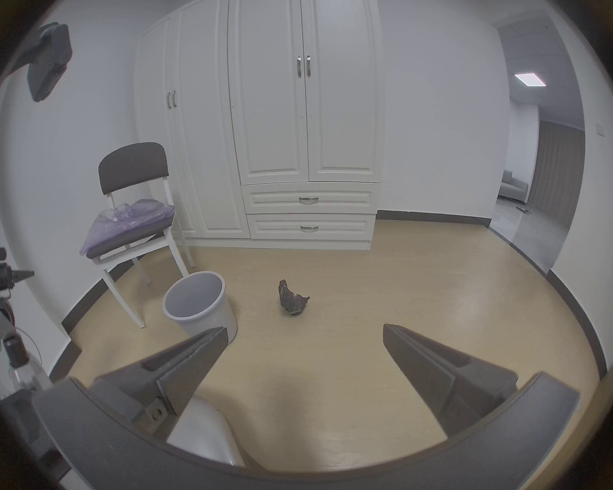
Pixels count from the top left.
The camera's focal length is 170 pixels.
I want to know how far point (348, 236) is from the camera.
about 41.4 inches
What distance separates point (417, 138) from point (438, 113)?
about 12.4 inches
Distance of point (177, 172) relative to point (161, 308)?
about 32.9 inches
Which sits closer to the camera, point (409, 146) or point (161, 308), in this frame?
point (161, 308)
Tell me the distance from the camera to point (177, 172).
about 35.2 inches
Checking: how far is point (409, 146) from point (383, 259)?
about 39.0 inches
Find the depth of point (417, 138).
about 44.1 inches
